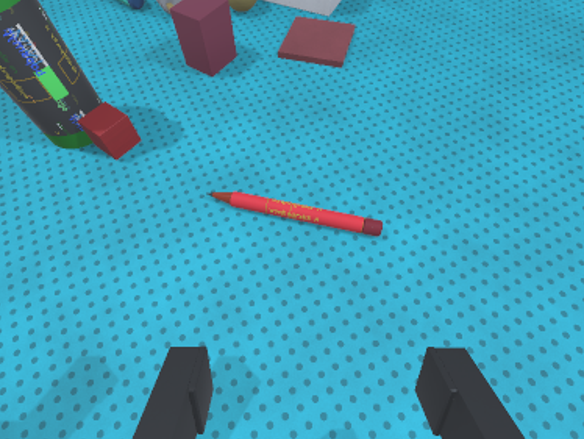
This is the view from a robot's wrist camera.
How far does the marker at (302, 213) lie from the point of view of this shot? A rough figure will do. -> That's 22 cm.
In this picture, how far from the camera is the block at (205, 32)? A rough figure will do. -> Maybe 28 cm.
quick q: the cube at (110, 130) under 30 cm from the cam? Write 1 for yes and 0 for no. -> 1
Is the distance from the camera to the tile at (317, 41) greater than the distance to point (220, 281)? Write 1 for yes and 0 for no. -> 1
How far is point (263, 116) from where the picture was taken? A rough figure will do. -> 29 cm from the camera.
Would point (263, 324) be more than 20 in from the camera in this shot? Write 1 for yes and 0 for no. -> 0
